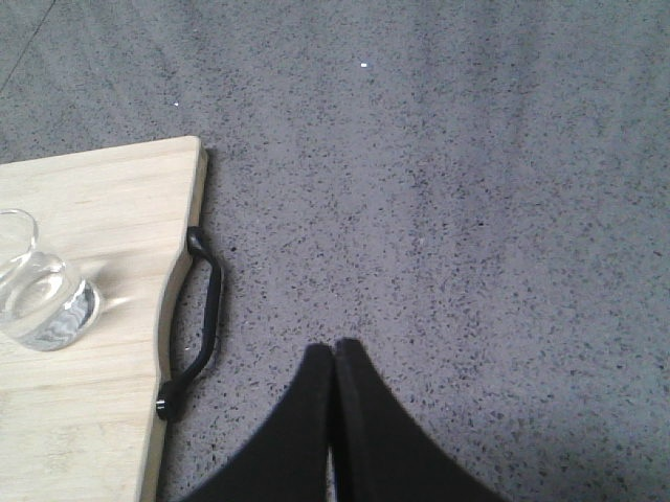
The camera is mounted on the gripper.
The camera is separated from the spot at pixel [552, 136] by 33 centimetres.
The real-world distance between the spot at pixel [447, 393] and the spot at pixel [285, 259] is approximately 12 centimetres.
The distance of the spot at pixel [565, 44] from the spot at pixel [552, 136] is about 10 centimetres.
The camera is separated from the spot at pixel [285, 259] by 30 centimetres.
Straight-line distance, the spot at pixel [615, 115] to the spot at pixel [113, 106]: 37 centimetres.
